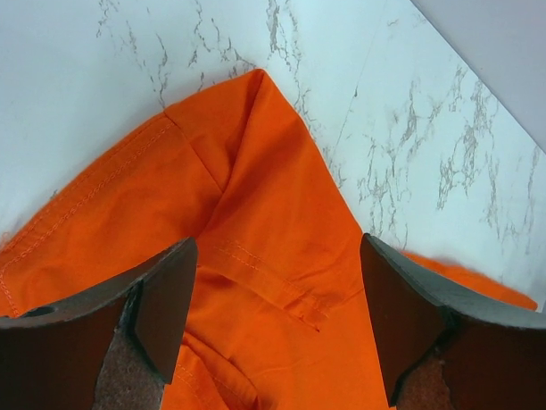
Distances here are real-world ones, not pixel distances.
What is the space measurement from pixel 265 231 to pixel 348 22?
6.25 inches

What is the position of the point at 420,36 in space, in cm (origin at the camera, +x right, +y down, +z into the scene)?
(12.3, -14.0, 28.5)

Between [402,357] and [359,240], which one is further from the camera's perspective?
[359,240]

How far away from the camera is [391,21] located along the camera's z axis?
0.869 feet

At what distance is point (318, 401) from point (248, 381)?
78 mm

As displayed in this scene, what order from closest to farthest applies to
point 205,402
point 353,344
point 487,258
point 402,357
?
point 402,357
point 205,402
point 353,344
point 487,258

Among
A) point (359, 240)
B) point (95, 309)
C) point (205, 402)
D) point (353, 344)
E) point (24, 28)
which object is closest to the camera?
point (95, 309)

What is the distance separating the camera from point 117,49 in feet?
0.562

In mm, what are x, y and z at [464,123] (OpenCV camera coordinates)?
(190, -81, 340)

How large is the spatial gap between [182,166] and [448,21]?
10.00 inches

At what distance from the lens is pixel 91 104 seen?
169 millimetres

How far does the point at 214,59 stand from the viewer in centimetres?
19.8

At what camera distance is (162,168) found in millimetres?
187

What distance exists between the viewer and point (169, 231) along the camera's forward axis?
0.197m

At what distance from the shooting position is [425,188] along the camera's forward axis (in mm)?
322

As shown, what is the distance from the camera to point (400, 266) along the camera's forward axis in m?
0.106

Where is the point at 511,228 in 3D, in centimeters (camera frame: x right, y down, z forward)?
(30.3, 2.9, 43.3)

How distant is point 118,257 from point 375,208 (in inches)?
7.81

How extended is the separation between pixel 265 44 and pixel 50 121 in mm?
126

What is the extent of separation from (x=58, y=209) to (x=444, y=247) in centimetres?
34.1

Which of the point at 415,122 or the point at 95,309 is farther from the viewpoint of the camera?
the point at 415,122

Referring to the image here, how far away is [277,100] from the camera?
0.695ft

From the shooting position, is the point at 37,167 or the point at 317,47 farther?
the point at 317,47
